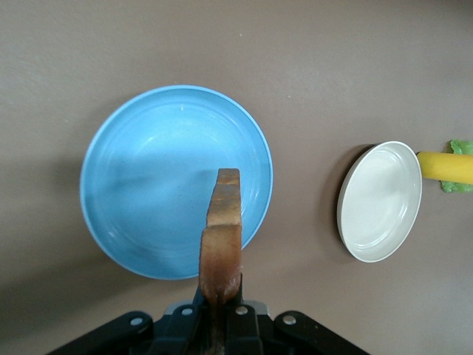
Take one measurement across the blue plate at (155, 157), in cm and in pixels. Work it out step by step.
Actual size ≈ 20.0 cm
Opposite edges: (91, 231), (259, 129)
Size in the image = √((259 - 91)² + (231 - 129)²) = 197 px
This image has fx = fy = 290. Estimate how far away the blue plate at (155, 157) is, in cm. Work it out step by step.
Distance = focal length × actual size / size in the image = 290 × 20.0 / 197 = 29.4 cm
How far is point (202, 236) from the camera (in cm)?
13.2
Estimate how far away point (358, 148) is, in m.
0.443
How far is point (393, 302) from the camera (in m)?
0.572
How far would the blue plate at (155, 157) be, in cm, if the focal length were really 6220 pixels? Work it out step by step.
Distance = focal length × actual size / size in the image = 6220 × 20.0 / 197 = 631.5 cm
